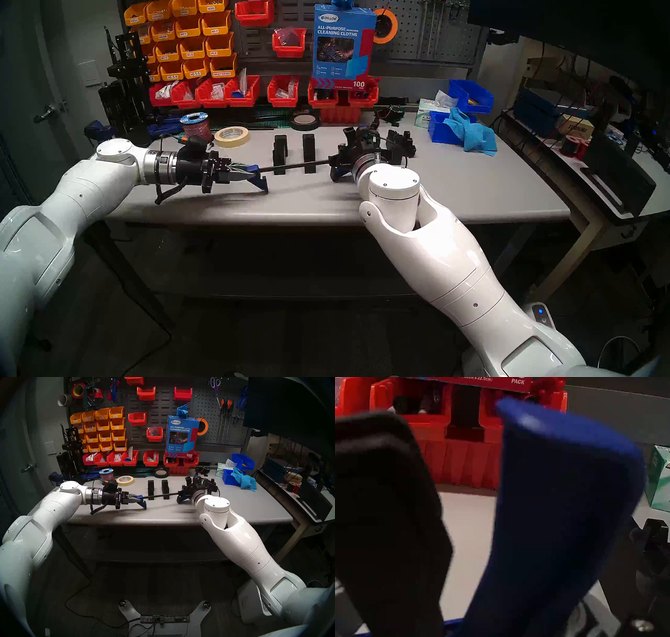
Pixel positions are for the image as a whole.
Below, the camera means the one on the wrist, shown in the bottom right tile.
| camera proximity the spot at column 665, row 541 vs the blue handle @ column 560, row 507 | The blue handle @ column 560, row 507. |
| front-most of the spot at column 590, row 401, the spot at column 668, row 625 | The spot at column 668, row 625. |
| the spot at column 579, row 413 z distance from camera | 0.52 meters. |
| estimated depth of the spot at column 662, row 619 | 0.19 meters. |
